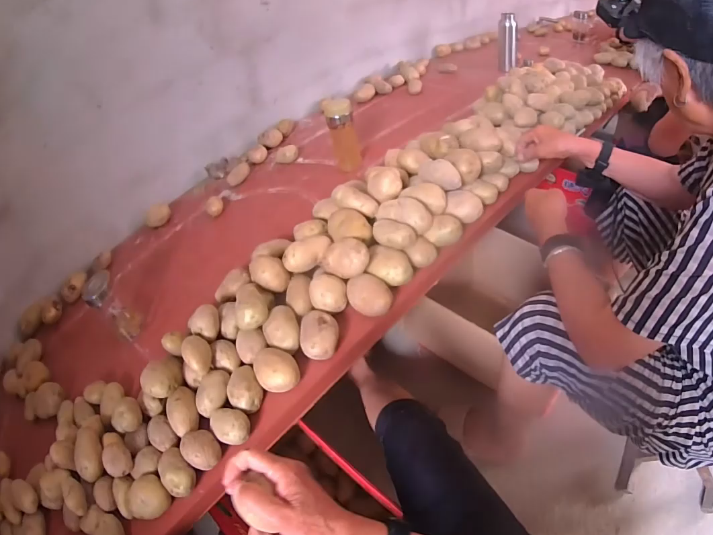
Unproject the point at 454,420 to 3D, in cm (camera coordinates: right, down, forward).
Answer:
(20.1, 33.3, 84.1)

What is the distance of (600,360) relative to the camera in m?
0.457

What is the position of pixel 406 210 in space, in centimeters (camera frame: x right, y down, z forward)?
(8.2, -9.5, 68.2)

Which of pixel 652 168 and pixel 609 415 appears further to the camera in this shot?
pixel 652 168

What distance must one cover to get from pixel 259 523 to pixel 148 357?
0.494 m

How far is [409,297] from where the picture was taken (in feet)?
2.180

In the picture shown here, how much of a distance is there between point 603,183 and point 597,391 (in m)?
0.414

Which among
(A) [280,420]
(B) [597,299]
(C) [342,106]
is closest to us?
(B) [597,299]

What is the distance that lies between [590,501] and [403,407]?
475mm

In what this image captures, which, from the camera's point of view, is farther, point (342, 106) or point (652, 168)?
point (342, 106)

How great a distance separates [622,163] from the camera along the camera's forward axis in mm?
642

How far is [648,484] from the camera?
2.102ft

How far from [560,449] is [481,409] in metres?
0.216

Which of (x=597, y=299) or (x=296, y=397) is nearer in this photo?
(x=597, y=299)

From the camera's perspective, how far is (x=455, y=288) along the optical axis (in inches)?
44.54

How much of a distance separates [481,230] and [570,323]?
1.008 ft

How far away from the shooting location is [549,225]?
56.7cm

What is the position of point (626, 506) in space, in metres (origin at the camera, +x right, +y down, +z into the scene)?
(0.541, 0.524, 0.636)

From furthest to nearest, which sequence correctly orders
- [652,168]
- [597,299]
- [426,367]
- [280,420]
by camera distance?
1. [426,367]
2. [652,168]
3. [280,420]
4. [597,299]

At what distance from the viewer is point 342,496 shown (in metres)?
0.796

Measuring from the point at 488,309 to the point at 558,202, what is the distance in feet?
1.737

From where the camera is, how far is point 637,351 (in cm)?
43.4

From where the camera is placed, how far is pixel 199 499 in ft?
1.639
